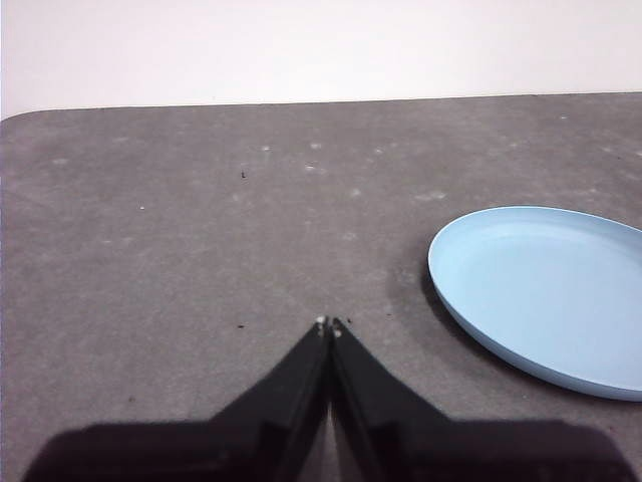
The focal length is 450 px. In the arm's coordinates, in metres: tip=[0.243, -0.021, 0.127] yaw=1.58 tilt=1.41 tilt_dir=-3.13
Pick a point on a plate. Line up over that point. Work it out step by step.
Plate: pixel (546, 291)
Spot straight below the gripper: below the image
Gap right in the image ≈ 0.158 m
Gap up in the image ≈ 0.178 m
Image right, in the arm's axes = (cos(yaw), sin(yaw)) = (cos(1.58), sin(1.58)) = (-0.009, 1.000)
Image up, in the arm's axes = (-sin(yaw), cos(yaw)) = (-1.000, -0.009)
Move = gap right · image right + gap up · image up = 0.158 · (-0.009, 1.000) + 0.178 · (-1.000, -0.009) = (-0.179, 0.156) m
Target = tip + move = (0.243, -0.021) + (-0.179, 0.156) = (0.064, 0.135) m
Length of the move = √((-0.179)² + 0.156²) = 0.237 m
Lined up before moving (within 0.02 m)? 0.237 ≥ 0.02, so no
